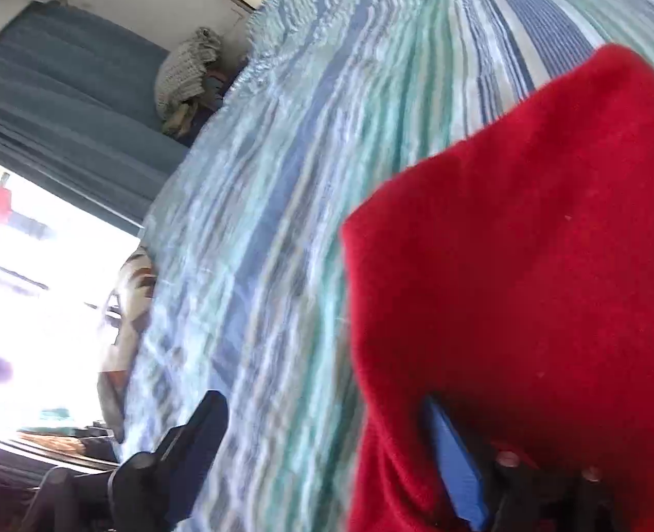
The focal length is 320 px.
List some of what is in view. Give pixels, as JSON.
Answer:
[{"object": "bright window", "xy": [10, 293]}, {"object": "teal curtain", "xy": [61, 98]}]

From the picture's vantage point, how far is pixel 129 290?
24.23 inches

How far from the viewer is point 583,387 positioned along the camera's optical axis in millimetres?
83

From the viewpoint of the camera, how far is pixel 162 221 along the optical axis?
0.827 m

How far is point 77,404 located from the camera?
1596 millimetres

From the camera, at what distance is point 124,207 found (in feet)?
5.122

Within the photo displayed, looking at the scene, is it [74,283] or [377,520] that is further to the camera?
[74,283]

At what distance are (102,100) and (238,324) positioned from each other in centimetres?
217.0

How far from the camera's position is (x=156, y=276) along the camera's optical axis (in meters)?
0.619

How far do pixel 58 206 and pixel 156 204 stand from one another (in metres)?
1.142

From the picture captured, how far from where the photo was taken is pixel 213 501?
21.8 centimetres

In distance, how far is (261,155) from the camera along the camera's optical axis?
46.6 centimetres

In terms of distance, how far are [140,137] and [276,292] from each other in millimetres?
1820

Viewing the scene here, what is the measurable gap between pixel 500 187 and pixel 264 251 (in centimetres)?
23.8

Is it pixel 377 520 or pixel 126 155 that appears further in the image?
pixel 126 155

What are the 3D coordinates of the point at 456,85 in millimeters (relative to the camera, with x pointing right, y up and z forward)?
(108, 157, 224)

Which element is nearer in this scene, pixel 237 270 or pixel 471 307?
pixel 471 307

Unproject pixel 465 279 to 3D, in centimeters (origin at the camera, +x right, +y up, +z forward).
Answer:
(5.8, -0.5, 12.5)
